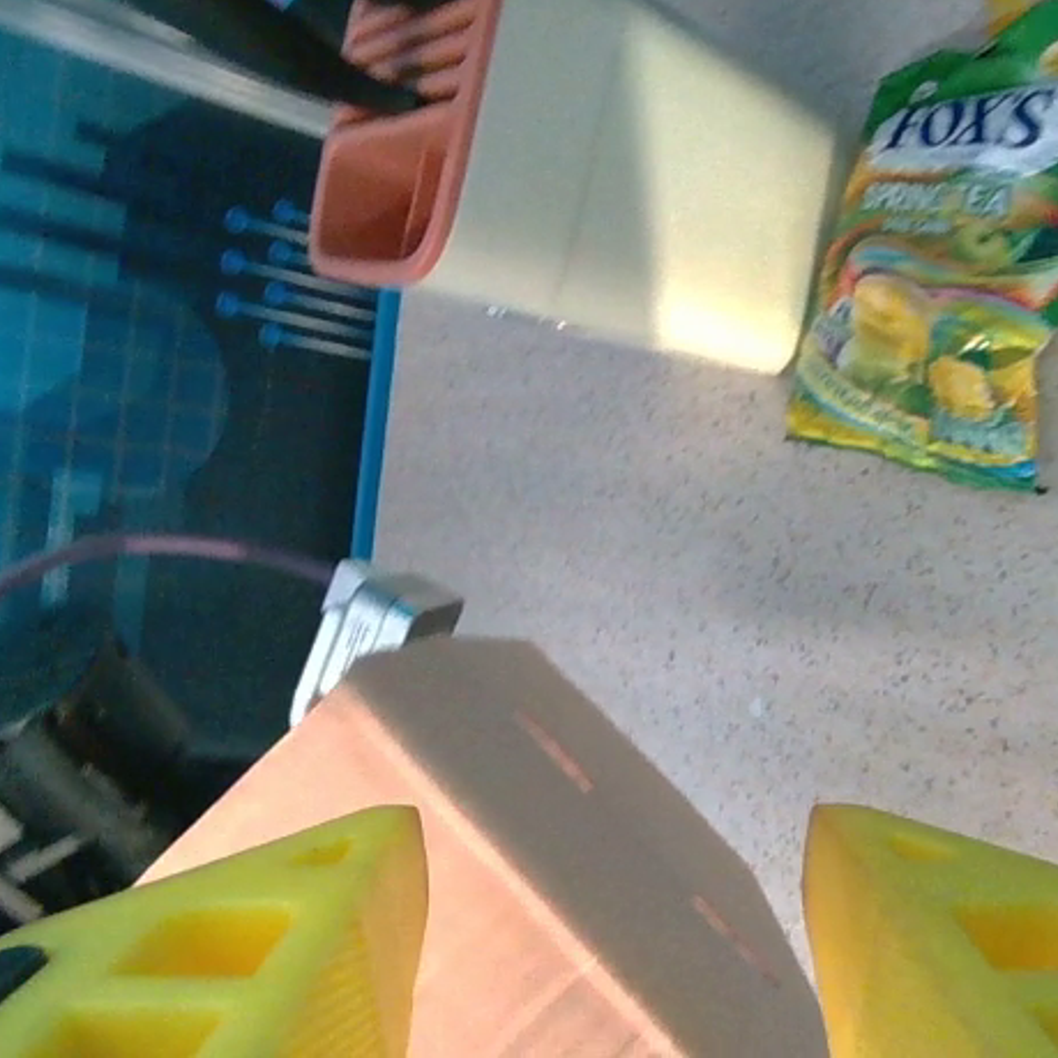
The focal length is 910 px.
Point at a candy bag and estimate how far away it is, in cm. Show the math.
Position in the image: (978, 192)
Edge pixels: (900, 459), (1036, 9)
Apparent size = sqrt((1036 - 900)^2 + (459 - 9)^2) = 470 px
Physical size ≈ 16.5 cm
Depth = focal length * physical size / apparent size = 910 * 16.5 / 470 = 31.9 cm
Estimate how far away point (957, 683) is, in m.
0.352
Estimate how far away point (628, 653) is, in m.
0.509
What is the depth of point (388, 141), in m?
0.340
